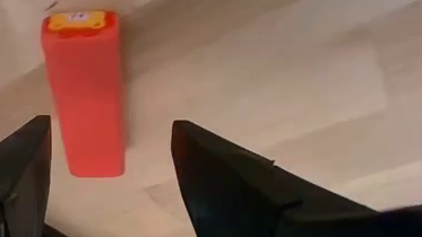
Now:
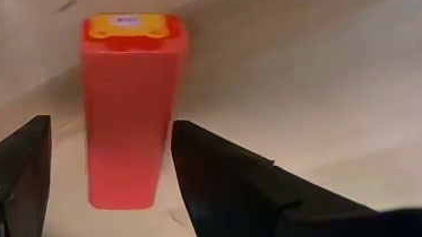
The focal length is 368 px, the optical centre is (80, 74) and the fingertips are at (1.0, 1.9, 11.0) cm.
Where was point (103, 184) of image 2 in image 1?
[78, 155]
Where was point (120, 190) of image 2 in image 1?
[93, 159]
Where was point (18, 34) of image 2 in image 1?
[14, 28]
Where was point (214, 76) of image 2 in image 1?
[162, 63]
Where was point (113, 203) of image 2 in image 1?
[89, 172]
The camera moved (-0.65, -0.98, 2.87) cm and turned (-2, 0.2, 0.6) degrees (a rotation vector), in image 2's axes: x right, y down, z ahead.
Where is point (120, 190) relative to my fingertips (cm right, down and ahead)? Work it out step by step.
Same point in image 1: (93, 159)
Lens distortion: small
Corrected for the turn = (93, 159) rotated by (2, -0.2, -0.6) degrees = (92, 145)
Shift in y = 145 - 190 = -45 px
Pixels from centre = 145 - 74 = 71 px
Depth = (focal length * move down - pixels from centre * move ahead) / shift = (368 * (-0.98) - 71 * 2.87) / (-45) = (-360.64 - 203.77) / (-45) = -564.41 / (-45) = 12.5 cm
Right of the camera = (x - centre x) * depth / focal length = (120 - 80) * 12.5 / 368 = 1.4 cm
Down from the camera = (y - centre y) * depth / focal length = (190 - 74) * 12.5 / 368 = 3.9 cm
From the fingertips = (right, down, depth) - fingertips = (1.4, 3.9, 12.5) - (1.0, 1.9, 11.0) = (0.4, 2.0, 1.5) cm
Would closing now pinch that exact spot? no
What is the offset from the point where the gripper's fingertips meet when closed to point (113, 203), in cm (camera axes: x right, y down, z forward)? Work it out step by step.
Same point in image 1: (89, 172)
Lens distortion: small
Corrected for the turn = (89, 172) rotated by (2, -0.2, -0.6) degrees = (89, 158)
Shift in y = 158 - 203 = -45 px
Pixels from centre = 158 - 74 = 84 px
Depth = (focal length * move down - pixels from centre * move ahead) / shift = (368 * (-0.98) - 84 * 2.87) / (-45) = (-360.64 - 241.08) / (-45) = -601.72 / (-45) = 13.4 cm
Right of the camera = (x - centre x) * depth / focal length = (113 - 80) * 13.4 / 368 = 1.2 cm
Down from the camera = (y - centre y) * depth / focal length = (203 - 74) * 13.4 / 368 = 4.7 cm
From the fingertips = (right, down, depth) - fingertips = (1.2, 4.7, 13.4) - (1.0, 1.9, 11.0) = (0.2, 2.8, 2.4) cm
Would closing now pinch that exact spot? no
